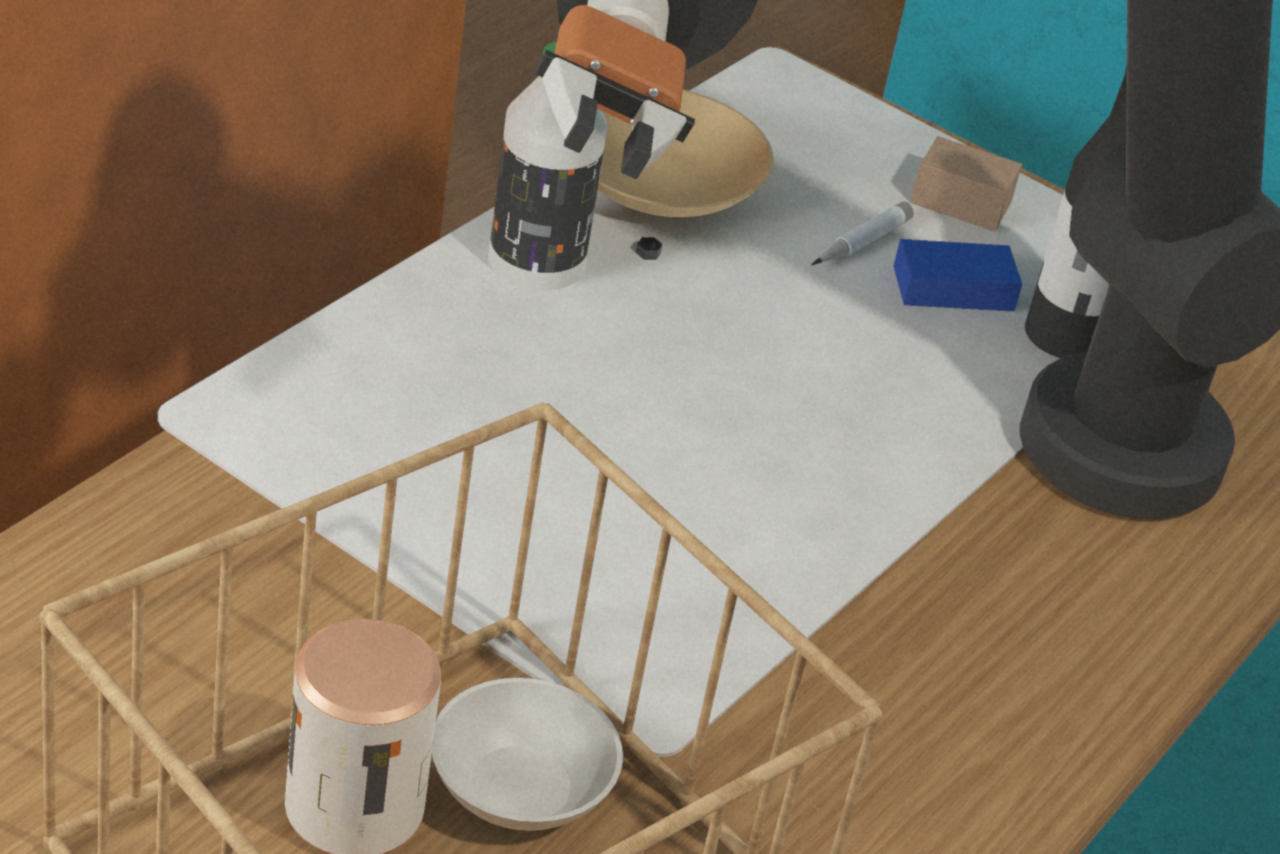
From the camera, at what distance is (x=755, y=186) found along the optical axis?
180.9 cm

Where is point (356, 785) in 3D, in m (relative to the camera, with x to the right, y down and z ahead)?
(-0.144, 0.183, 1.295)

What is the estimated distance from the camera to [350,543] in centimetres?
151.8

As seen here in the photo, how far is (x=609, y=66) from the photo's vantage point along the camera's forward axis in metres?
1.32

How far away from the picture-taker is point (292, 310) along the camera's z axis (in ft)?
7.39

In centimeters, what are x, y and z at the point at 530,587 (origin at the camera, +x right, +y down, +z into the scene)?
(-6.5, 9.5, 151.1)

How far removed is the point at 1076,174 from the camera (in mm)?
1688

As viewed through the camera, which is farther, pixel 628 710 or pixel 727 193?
pixel 727 193

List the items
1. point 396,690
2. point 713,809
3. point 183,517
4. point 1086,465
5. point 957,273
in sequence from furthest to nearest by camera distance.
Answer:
point 957,273, point 1086,465, point 183,517, point 396,690, point 713,809

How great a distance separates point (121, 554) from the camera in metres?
1.49

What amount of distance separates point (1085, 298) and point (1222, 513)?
176 millimetres

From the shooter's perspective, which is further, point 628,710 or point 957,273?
point 957,273

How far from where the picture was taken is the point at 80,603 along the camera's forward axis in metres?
1.21

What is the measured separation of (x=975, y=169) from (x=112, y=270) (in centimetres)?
68.0

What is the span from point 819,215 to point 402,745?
69.6 centimetres

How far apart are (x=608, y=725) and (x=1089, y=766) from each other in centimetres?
28.9

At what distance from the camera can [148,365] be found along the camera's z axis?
2.11 meters
